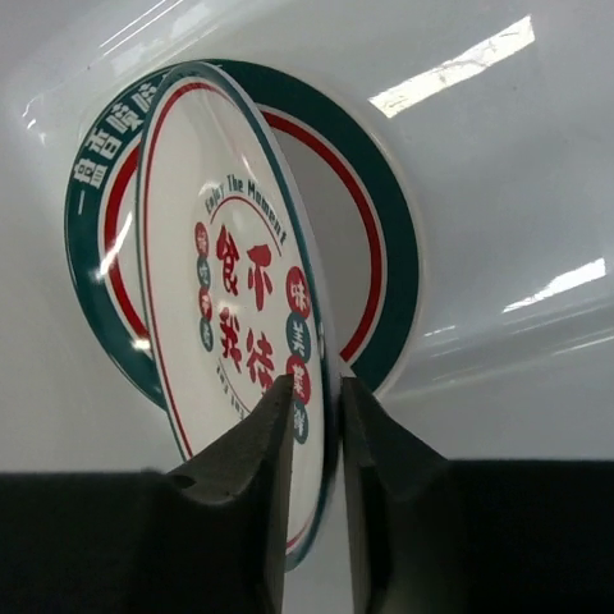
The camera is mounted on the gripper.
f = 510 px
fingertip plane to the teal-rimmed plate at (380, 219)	116 mm
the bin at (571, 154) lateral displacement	117 mm right
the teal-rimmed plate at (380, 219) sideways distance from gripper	32 mm right
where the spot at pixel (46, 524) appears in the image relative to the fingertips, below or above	below
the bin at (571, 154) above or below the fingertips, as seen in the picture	above
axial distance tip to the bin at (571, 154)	121 mm
